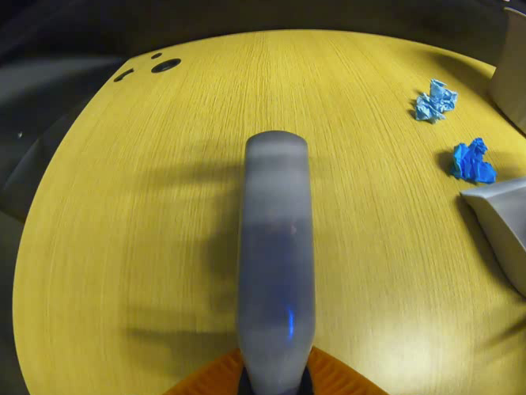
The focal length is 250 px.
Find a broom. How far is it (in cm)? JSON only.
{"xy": [275, 244], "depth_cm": 10.8}
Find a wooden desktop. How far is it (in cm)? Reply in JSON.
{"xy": [151, 204], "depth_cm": 20.4}
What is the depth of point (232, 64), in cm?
28.5
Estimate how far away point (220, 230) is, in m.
0.19
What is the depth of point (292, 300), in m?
0.10
